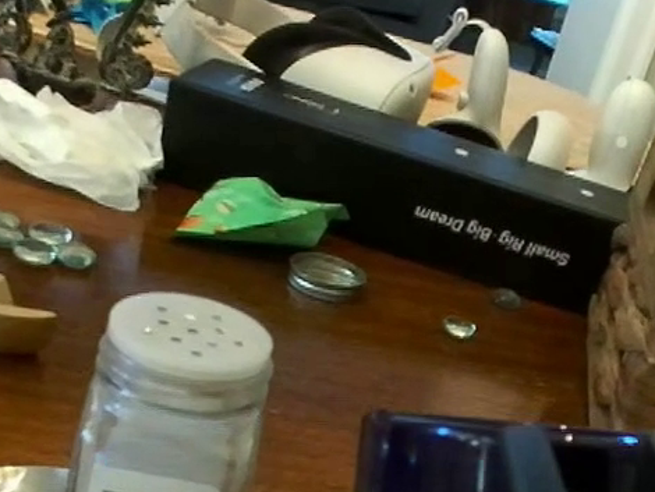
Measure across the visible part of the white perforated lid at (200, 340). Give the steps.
Real size ≈ 3.9 cm
Edges: (109, 318), (270, 358)
Apparent size = √((270 − 109)² + (358 − 318)²) = 166 px
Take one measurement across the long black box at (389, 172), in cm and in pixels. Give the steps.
Real size ≈ 8.4 cm
Edges: (367, 244), (406, 123)
Apparent size = √((406 − 367)² + (244 − 123)²) = 127 px
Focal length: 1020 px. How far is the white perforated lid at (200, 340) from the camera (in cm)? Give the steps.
Distance from the camera = focal length × real size / apparent size = 1020 × 3.9 / 166 = 24.0 cm
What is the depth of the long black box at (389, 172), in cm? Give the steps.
Distance from the camera = focal length × real size / apparent size = 1020 × 8.4 / 127 = 67.5 cm
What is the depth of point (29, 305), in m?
0.46
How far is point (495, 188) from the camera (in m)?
0.63
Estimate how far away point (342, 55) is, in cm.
72.2
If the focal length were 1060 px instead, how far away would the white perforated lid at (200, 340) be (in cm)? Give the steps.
Distance from the camera = focal length × real size / apparent size = 1060 × 3.9 / 166 = 24.9 cm
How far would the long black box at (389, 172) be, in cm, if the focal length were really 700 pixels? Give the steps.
Distance from the camera = focal length × real size / apparent size = 700 × 8.4 / 127 = 46.3 cm
